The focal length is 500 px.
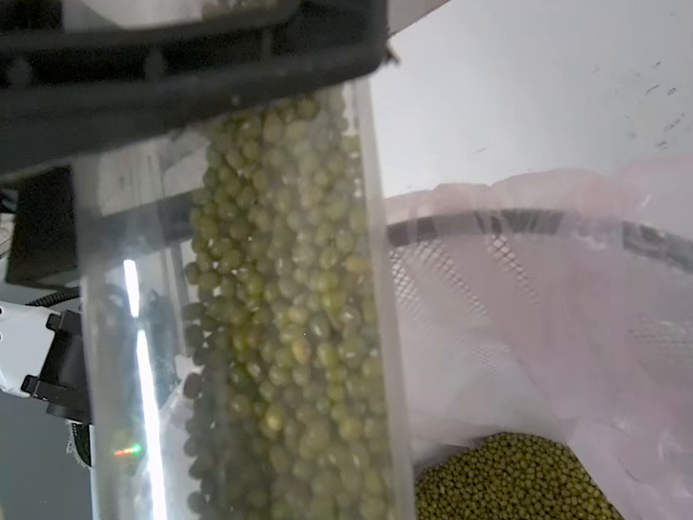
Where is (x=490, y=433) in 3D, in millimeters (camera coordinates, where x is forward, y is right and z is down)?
(366, 99, 115)

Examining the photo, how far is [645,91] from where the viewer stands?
478 mm

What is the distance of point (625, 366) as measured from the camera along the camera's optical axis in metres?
0.182

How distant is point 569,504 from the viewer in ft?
1.106

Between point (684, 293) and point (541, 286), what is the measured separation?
38 millimetres

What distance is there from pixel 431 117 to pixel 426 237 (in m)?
0.382

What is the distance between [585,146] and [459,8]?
21.8cm

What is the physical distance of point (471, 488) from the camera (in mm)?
366

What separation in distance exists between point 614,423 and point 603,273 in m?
0.078

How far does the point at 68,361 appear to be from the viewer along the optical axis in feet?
1.171

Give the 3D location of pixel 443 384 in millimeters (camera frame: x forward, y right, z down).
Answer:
(256, 47, 58)

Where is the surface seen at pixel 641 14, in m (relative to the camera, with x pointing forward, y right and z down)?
(0.513, 0.264, -0.208)

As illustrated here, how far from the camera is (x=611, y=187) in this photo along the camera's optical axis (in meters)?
0.158

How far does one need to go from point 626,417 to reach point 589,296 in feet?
0.203

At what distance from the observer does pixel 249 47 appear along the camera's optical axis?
0.224ft

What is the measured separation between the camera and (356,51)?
0.074 meters

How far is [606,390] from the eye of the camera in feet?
0.649

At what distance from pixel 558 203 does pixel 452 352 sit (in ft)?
0.307
